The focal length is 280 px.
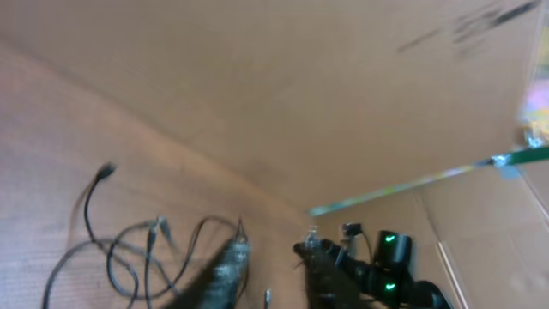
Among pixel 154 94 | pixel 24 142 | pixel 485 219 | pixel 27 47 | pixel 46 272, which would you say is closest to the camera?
pixel 46 272

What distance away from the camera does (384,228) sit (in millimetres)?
1076

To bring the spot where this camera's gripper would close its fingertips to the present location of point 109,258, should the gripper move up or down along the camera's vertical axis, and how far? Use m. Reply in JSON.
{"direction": "down", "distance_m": 0.127}

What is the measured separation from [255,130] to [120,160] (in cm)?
30.2

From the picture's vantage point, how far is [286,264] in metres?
0.881

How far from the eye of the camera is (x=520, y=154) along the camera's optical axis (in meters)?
0.938

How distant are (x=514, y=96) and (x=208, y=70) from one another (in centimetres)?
73.4

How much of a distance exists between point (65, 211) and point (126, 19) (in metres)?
0.299

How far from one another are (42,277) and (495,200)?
46.75 inches

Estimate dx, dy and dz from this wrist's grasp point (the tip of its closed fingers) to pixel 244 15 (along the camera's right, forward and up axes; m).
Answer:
(-0.049, 0.344, 0.254)

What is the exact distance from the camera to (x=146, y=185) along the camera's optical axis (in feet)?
1.775

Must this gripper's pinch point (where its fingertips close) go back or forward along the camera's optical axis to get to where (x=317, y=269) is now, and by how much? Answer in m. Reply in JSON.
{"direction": "back", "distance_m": 0.019}

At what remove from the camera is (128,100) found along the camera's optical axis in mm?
550

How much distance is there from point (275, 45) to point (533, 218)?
0.967 meters

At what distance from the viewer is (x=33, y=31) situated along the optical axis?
1.359ft

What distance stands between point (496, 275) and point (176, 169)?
996 millimetres

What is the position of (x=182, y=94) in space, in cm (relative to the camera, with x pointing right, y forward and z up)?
(-18.7, 55.9, 12.1)

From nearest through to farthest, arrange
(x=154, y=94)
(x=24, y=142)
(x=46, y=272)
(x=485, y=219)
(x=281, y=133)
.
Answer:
(x=46, y=272)
(x=24, y=142)
(x=154, y=94)
(x=281, y=133)
(x=485, y=219)

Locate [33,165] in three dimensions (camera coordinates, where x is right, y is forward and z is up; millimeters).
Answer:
(-342, 390, -14)

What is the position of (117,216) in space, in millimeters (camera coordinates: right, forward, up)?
(-266, 468, -104)

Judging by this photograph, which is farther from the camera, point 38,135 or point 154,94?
point 154,94

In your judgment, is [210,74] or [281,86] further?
[281,86]

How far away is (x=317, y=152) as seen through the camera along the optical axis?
80.8 centimetres

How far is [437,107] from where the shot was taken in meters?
0.687

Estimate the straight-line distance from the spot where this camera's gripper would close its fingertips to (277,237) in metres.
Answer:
0.841

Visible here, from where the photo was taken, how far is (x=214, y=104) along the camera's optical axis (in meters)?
0.592

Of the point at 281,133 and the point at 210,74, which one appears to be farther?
the point at 281,133
